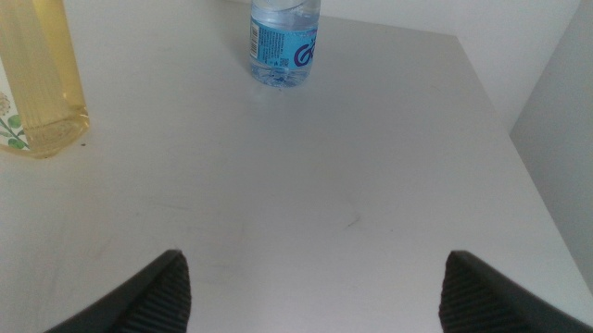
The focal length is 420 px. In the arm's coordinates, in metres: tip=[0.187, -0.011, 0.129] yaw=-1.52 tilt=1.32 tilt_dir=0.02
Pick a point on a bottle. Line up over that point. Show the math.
Bottle: at (284, 18)
Where the gripper would land: below the image
Offset right in the image ≈ -0.015 m
Offset up in the image ≈ 0.307 m
Image right, in the arm's axes = (cos(yaw), sin(yaw)) = (cos(-1.52), sin(-1.52)) = (0.051, -0.999)
Image up, in the arm's axes = (-sin(yaw), cos(yaw)) = (0.999, 0.051)
Move = offset right × image right + offset up × image up = -0.015 × (0.051, -0.999) + 0.307 × (0.999, 0.051) = (0.306, 0.031) m
New position = tip + move = (0.187, -0.011) + (0.306, 0.031) = (0.493, 0.020) m
Length of the move = √(0.306² + 0.031²) = 0.308 m
Lined up to begin with (within 0.02 m)? 0.308 ≥ 0.02, so no
